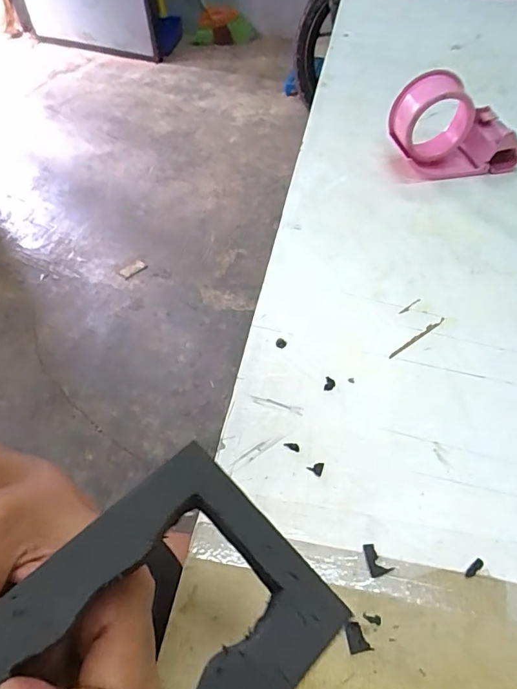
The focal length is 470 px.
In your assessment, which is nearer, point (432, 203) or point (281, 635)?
point (281, 635)

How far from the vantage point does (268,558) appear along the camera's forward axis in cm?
15.4

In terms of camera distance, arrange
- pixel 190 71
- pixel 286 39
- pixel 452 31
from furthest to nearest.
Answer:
pixel 190 71, pixel 286 39, pixel 452 31

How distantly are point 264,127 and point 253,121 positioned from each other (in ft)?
0.217

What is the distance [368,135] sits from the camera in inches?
21.65

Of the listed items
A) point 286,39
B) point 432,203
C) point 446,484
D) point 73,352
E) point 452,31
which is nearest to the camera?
point 446,484

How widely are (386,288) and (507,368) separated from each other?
0.111 m

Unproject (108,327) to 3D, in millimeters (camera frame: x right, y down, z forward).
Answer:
(-417, -47, 1298)

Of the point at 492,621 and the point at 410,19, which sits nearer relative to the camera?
the point at 492,621

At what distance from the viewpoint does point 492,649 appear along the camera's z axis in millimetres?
234

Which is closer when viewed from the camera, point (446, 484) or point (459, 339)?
point (446, 484)

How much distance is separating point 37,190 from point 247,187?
0.839m

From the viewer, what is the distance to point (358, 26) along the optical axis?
70.8 centimetres

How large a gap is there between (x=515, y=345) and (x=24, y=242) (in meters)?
1.626

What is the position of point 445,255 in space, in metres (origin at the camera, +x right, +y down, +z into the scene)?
(0.164, -0.078, 0.411)

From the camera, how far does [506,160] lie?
1.570 feet

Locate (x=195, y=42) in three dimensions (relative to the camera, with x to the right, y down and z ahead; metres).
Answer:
(-0.313, -1.497, 2.347)

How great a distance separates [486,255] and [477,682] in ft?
1.063

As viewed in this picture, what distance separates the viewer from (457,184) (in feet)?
1.569

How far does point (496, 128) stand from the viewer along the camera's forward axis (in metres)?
0.477

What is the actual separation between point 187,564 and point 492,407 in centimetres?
22.6

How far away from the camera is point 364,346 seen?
357 millimetres

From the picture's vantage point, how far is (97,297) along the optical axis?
53.71 inches
